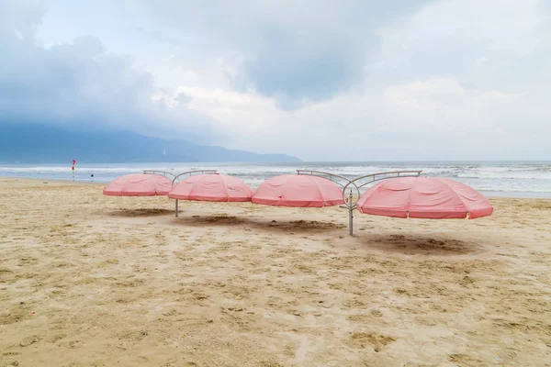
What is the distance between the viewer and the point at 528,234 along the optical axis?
376 inches

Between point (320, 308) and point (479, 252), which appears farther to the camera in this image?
point (479, 252)

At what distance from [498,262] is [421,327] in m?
3.87

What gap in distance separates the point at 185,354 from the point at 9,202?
54.1 feet

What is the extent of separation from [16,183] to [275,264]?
32197 mm

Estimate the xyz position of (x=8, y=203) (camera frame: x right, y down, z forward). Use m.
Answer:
(-11.88, 0.88, 15.14)

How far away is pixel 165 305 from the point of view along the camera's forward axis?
4.68 m

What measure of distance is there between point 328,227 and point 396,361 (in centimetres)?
725

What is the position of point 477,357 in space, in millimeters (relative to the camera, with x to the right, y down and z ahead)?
(2082, 1797, 3512)

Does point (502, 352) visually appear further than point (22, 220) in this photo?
No

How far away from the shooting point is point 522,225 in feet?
35.8

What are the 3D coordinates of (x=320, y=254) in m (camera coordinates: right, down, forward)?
(0.98, 1.57, 7.48)

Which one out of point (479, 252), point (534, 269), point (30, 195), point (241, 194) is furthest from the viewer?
point (30, 195)

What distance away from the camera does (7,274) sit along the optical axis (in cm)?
573

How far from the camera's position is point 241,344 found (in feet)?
12.0

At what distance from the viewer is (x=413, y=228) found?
10.6 metres

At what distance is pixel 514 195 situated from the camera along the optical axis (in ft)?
66.9

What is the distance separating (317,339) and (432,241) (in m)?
6.05

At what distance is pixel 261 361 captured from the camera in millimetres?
3348

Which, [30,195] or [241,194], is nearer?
[241,194]

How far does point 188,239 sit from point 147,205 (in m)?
7.64

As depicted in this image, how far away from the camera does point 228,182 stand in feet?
33.9

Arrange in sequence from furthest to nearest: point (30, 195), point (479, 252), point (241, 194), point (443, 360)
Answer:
point (30, 195) → point (241, 194) → point (479, 252) → point (443, 360)
